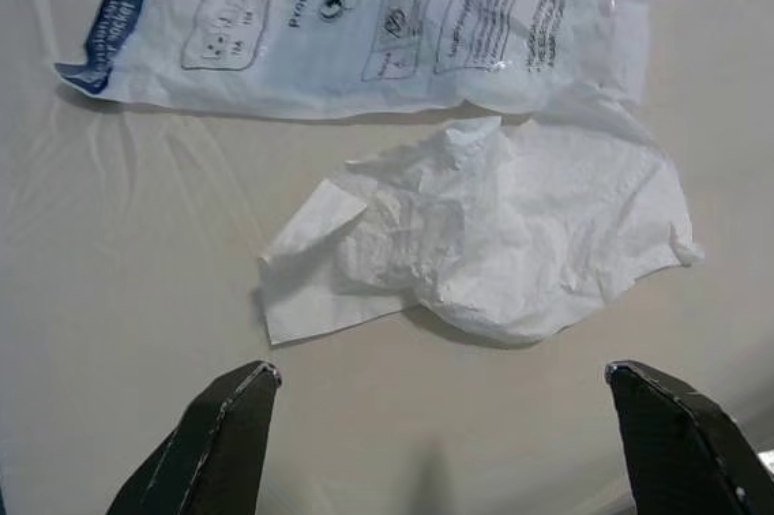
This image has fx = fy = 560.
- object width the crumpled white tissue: 3.0 inches
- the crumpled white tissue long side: 5.9 inches
